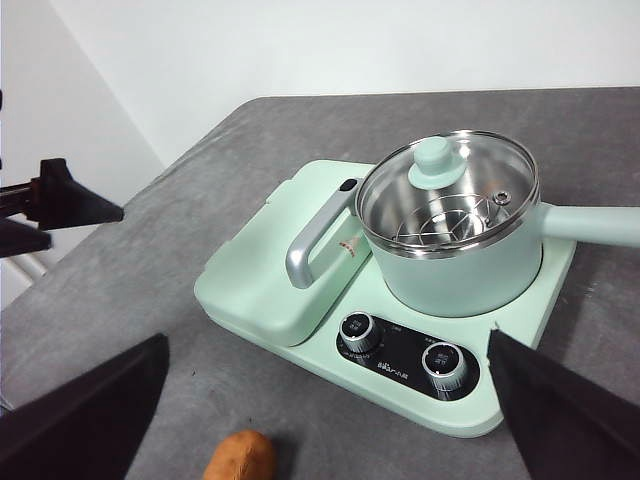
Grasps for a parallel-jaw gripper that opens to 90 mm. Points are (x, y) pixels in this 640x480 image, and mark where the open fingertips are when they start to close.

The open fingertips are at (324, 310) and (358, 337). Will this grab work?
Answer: No

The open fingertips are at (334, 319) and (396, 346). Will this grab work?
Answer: Yes

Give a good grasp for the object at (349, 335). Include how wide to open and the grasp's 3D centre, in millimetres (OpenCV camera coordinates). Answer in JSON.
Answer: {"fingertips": [[336, 319], [390, 351]], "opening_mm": 70, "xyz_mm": [32, 90, 423]}

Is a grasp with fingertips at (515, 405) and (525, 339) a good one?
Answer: No

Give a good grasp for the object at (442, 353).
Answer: [[414, 379], [480, 359]]

